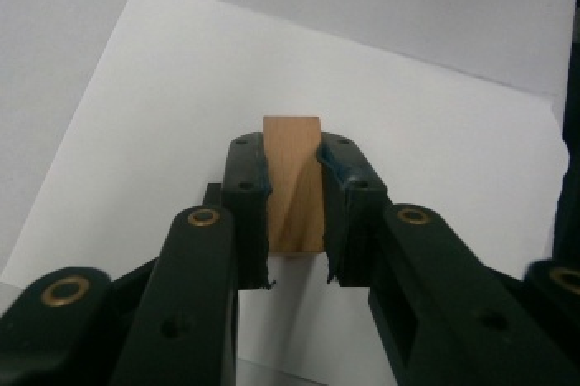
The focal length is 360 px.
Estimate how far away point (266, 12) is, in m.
0.128
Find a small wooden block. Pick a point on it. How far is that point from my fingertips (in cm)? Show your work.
Where the fingertips would meet: pixel (287, 172), depth ≈ 10.8 cm
Small wooden block: pixel (294, 183), depth ≈ 9.7 cm
Ahead = object depth − fingertip depth = 9.7 − 10.8 = -1.1 cm
Right of the fingertips ≈ 0.2 cm
Down from the fingertips ≈ 0.3 cm
Distance = √(ahead² + right² + down²) = √((-1.1)² + 0.2² + 0.3²) = 1.2 cm
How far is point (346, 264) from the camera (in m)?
0.084
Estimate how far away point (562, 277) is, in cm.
6.4
